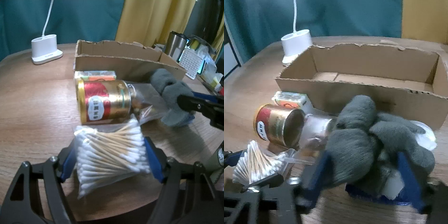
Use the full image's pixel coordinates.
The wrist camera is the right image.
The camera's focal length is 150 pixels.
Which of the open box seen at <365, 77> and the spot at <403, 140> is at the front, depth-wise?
spot at <403, 140>

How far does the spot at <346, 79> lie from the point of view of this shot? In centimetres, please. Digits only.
29.1

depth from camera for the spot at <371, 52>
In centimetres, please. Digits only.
25.0

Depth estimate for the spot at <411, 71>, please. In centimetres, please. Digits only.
24.0

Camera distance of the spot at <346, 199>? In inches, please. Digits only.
5.7

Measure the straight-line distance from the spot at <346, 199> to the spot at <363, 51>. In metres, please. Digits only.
0.242

